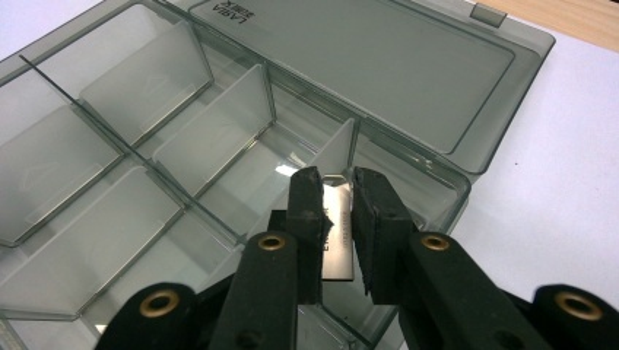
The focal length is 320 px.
Is the small flat silver metal plate at [337, 234] further back in the scene than the spot at [257, 92]?

no

Work out whether the spot at [88, 169] or the spot at [95, 263] is the more distant one.

spot at [88, 169]

Depth to the spot at [178, 181], please. Measure in centimeters. Digits only.

13.4

Distance from the spot at [513, 193] to the small flat silver metal plate at [337, 234]? Measure in centimeters. Digits only.

11.5

Am I right that the spot at [164, 104] is closer to the camera than the spot at [278, 83], or not?

no

camera to the spot at [513, 193] distance pls
Measure in centimeters. Digits only.

15.2

